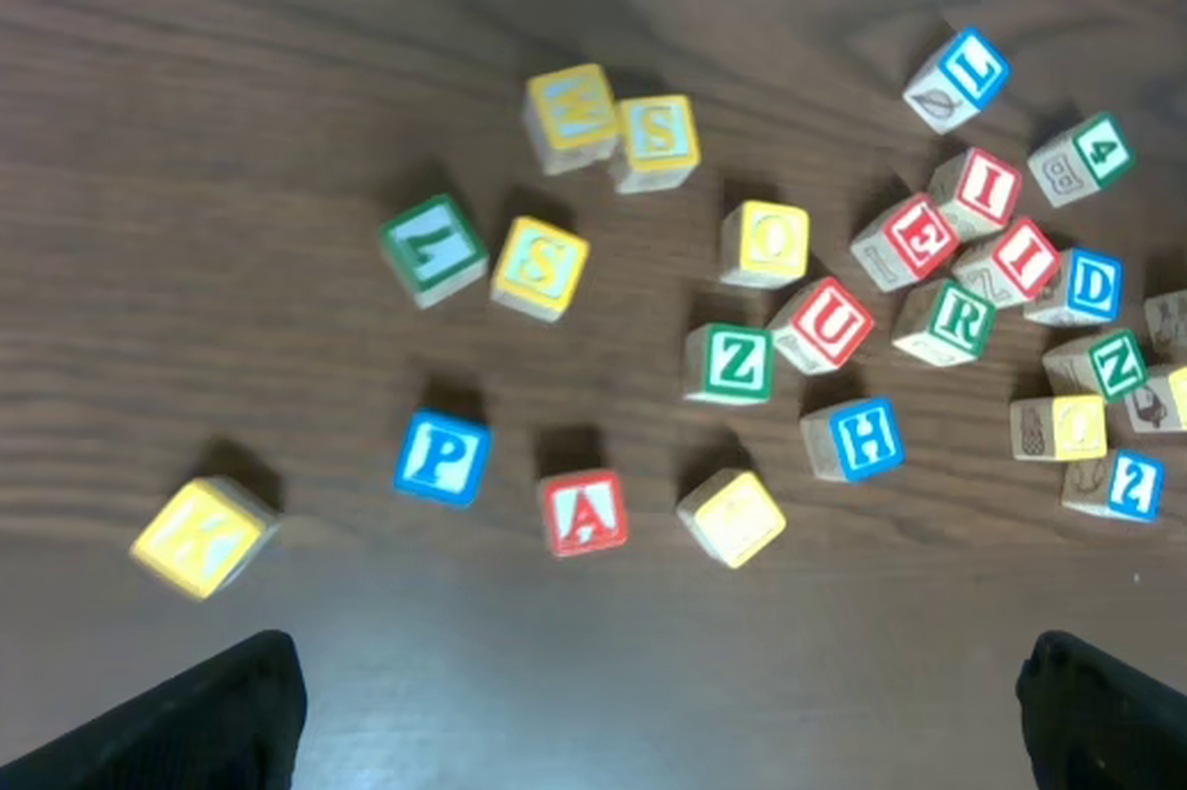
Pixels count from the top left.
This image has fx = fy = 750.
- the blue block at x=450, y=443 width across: 3.0 cm
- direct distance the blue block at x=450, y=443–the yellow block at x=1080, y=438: 28.8 cm
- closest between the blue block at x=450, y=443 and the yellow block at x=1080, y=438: the blue block
